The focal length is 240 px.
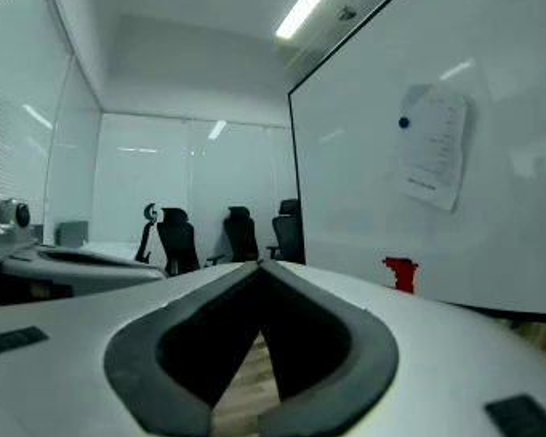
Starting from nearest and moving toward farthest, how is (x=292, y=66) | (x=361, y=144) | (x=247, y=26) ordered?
(x=361, y=144) < (x=247, y=26) < (x=292, y=66)

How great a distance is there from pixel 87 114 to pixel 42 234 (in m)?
1.345

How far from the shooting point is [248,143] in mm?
3200

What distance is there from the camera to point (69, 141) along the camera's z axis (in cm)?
160.5

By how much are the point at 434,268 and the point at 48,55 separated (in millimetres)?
2214

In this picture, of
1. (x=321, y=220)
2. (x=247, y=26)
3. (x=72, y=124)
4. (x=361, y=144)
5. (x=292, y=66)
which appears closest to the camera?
(x=361, y=144)

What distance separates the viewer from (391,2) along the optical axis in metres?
0.498

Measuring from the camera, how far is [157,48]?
97.38 inches

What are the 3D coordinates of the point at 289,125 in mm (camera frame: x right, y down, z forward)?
(250, -1359, 3387)

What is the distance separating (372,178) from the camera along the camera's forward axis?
2.411 feet

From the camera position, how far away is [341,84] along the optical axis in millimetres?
783

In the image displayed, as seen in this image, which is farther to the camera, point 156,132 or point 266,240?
point 266,240

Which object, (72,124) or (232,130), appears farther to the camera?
(232,130)

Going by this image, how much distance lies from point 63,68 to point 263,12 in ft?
8.306

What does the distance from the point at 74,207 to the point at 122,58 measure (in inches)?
79.65

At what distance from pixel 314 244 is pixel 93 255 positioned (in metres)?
0.974

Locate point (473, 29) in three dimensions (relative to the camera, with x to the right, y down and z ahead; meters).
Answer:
(0.469, -0.381, 0.343)

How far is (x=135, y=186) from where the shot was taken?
2.657 metres

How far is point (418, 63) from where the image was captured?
49.7 cm

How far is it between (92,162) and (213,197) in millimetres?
1519

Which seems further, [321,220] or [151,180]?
[151,180]

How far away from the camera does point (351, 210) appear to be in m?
0.839

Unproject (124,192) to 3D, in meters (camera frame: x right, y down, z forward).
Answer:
(-1.766, -0.223, 2.607)
